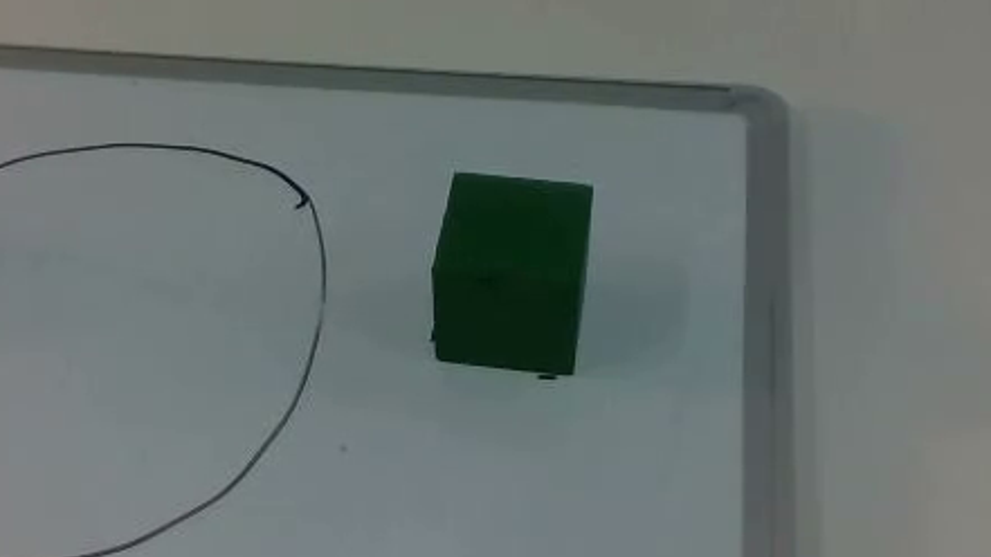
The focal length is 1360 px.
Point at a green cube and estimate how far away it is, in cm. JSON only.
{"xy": [513, 275], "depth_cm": 44.5}
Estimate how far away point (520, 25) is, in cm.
62.3
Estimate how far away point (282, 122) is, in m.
0.581
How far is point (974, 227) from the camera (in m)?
0.523
